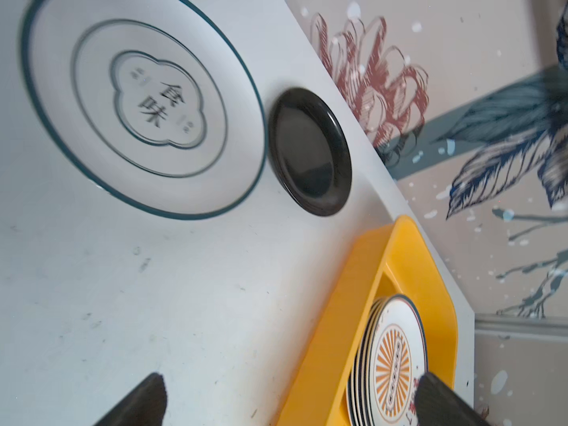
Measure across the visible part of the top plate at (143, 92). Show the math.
Real size: about 18.5 cm
Edges: (36, 109), (262, 109)
Size in the image = 262 - 36 = 226 px
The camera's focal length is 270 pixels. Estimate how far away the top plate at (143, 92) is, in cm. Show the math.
Distance = focal length * real size / size in the image = 270 * 18.5 / 226 = 22.1 cm
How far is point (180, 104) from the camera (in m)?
0.235
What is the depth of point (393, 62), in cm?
38.8
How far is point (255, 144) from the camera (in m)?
0.288
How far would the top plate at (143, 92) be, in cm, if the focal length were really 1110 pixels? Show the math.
Distance = focal length * real size / size in the image = 1110 * 18.5 / 226 = 90.9 cm
